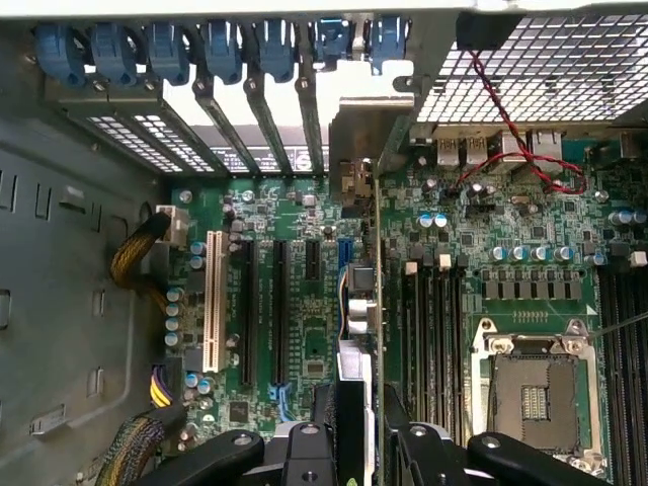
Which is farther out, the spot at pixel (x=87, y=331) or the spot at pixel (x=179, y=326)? the spot at pixel (x=179, y=326)
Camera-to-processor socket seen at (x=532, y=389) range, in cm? ~24.3 cm
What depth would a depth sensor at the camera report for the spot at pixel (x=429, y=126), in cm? ~23.0 cm
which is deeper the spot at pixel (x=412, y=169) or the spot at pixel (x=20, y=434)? the spot at pixel (x=412, y=169)
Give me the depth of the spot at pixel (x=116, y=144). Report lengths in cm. ~20.2 cm
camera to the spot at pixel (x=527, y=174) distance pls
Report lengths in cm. ~24.2 cm
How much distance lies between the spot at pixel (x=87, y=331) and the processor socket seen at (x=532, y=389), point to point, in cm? ~25.2 cm
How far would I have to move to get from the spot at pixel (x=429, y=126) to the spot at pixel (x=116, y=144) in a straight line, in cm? ~17.1 cm
